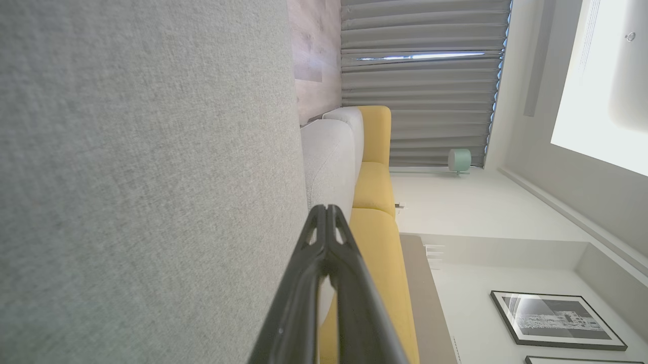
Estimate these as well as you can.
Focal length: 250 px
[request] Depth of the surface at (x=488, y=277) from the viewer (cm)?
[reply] about 186.1 cm
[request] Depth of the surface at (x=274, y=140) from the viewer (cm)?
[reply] about 25.7 cm
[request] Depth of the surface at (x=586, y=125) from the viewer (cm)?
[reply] about 202.5 cm
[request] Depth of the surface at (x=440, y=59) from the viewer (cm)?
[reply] about 305.4 cm
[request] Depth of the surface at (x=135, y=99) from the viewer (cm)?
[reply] about 10.9 cm
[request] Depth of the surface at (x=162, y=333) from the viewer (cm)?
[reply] about 12.8 cm
